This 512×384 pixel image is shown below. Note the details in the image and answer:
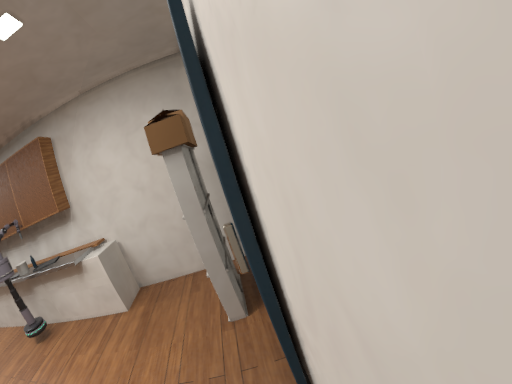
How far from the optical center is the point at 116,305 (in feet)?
8.247

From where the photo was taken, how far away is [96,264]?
2.400 meters

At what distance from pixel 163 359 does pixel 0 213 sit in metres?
3.702

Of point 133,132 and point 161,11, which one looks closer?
point 161,11

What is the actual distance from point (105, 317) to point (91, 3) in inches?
141.58

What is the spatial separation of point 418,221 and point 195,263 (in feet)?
11.475

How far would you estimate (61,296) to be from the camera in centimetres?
235.9

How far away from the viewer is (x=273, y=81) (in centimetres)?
18.0

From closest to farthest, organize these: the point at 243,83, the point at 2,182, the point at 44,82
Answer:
the point at 243,83, the point at 44,82, the point at 2,182

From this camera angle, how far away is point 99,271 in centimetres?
241.8

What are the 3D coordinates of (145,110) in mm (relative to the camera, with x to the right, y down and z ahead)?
(-1507, -1112, 2852)

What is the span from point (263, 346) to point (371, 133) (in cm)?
196.4

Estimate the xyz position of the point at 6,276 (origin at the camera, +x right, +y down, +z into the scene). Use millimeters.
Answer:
(-3352, 1135, 1736)

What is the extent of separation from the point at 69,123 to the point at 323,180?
391.5 centimetres

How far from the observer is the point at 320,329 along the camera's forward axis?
32.5cm

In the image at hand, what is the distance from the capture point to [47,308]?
7.657 feet

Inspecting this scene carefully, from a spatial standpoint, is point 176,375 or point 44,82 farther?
point 44,82

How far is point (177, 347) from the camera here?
1776mm

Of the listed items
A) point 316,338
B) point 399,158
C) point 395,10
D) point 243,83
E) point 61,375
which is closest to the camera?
point 395,10

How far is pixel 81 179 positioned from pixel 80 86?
4.423ft

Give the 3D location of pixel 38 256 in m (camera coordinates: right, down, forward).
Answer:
(-3.850, 1.142, 2.811)

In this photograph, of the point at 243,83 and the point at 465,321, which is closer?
the point at 465,321

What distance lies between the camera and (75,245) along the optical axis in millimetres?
2926
